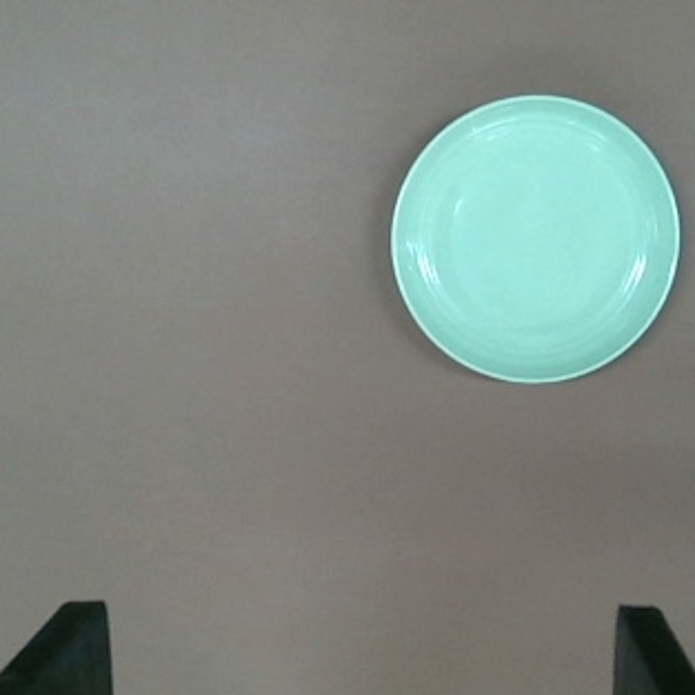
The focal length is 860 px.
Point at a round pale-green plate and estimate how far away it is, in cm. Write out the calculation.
Position in the image: (538, 236)
Endpoints: (391, 239), (680, 239)
Size in pixels = 680 - 391 = 289 px
Real size ≈ 20.1 cm
Distance from the camera = focal length × real size / size in pixels = 860 × 20.1 / 289 = 59.8 cm
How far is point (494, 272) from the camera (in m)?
0.62
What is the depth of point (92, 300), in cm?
64.5
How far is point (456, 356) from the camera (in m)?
0.61
